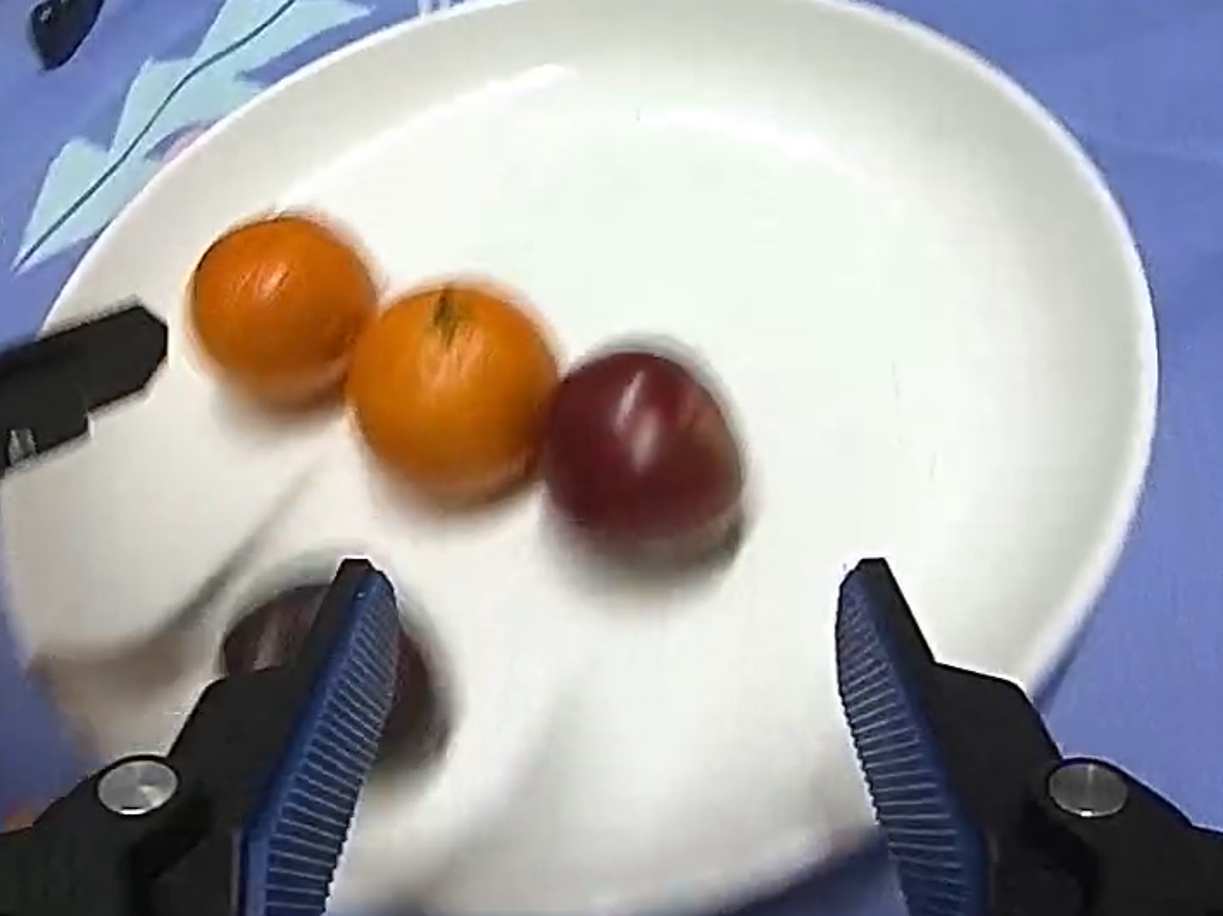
Reading the objects left to right like words in a sentence, does the orange fruit at (454,366) come before or after the dark fruit at (645,468)?
before

If the arm adds an item to the left end of the row formed by the orange fruit at (454,366) and the dark fruit at (645,468), which one does it go next to, the orange fruit at (454,366) or the dark fruit at (645,468)?
the orange fruit

